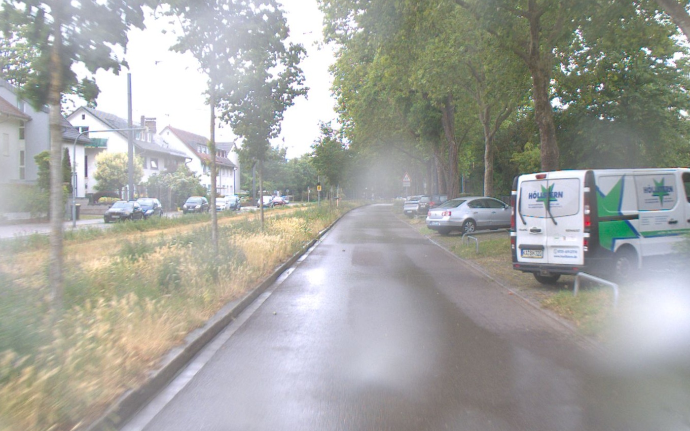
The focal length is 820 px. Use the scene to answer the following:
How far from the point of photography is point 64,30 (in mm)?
7435

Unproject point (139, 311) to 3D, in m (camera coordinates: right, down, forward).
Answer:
(-1.91, 0.85, 7.73)

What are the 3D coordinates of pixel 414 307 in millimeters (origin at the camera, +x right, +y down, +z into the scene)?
(974, 1228, 11485)

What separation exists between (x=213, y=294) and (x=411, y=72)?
952 inches

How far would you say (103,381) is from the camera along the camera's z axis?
5.64 metres

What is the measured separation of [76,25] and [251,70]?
13.5m

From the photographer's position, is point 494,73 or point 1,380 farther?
point 494,73

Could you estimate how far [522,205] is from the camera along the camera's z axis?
14299mm

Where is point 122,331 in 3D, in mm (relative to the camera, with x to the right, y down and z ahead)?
(-1675, 837, 6282)

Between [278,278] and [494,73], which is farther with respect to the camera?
[494,73]

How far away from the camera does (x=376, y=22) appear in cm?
2320

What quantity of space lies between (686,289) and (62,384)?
9.10 meters

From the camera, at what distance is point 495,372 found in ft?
24.0

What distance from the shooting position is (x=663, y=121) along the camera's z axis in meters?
30.8

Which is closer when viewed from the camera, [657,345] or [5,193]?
[657,345]

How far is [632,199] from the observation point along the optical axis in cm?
1355

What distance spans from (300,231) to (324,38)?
6953mm

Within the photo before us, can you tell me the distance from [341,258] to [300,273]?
3.75m

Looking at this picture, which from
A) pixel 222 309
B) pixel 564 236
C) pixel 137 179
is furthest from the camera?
pixel 137 179

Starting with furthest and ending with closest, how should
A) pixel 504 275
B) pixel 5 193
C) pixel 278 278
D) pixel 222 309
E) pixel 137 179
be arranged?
pixel 137 179, pixel 5 193, pixel 504 275, pixel 278 278, pixel 222 309

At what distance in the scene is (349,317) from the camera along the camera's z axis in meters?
10.7

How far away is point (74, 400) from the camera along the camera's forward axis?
510 cm

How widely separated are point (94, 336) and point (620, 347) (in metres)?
5.24
